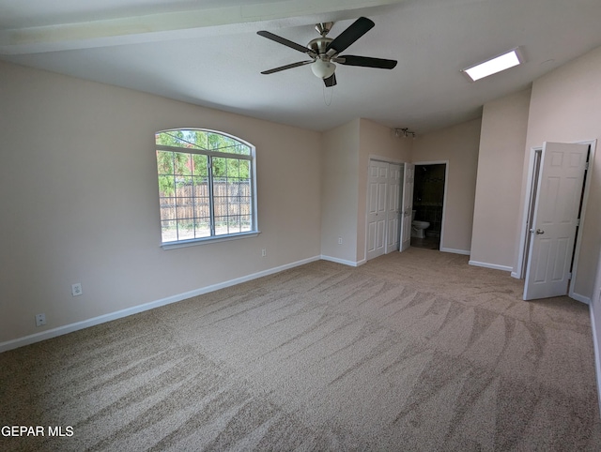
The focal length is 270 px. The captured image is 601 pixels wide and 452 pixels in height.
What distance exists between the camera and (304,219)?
5.12m

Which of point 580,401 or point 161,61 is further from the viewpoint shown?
point 161,61

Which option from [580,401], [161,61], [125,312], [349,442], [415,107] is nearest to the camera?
[349,442]

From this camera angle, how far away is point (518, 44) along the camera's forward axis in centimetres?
289

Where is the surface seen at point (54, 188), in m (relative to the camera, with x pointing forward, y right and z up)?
(2.57, -2.31, 0.36)

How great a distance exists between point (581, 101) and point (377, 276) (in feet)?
11.2

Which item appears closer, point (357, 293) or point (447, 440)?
point (447, 440)

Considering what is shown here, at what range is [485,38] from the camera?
2.69 metres

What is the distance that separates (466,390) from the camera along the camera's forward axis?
6.45 feet

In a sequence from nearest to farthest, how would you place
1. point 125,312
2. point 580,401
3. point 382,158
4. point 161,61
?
point 580,401 → point 161,61 → point 125,312 → point 382,158

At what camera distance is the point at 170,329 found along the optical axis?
282 cm

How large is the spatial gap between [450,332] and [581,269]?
2262 mm

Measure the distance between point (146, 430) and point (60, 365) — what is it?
1.22 meters

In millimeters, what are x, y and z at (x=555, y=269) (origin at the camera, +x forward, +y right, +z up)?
(3566, 3319, -568)

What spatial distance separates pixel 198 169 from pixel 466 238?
5.46 meters

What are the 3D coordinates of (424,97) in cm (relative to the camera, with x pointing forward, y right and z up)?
(402, 183, 189)

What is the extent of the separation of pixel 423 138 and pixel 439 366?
5.41m

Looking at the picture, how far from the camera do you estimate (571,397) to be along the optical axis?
1906 mm

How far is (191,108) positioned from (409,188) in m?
4.98

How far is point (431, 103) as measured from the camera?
4316mm

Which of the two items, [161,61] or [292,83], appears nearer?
[161,61]

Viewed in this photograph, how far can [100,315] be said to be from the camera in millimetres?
2920

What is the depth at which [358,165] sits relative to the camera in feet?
15.8
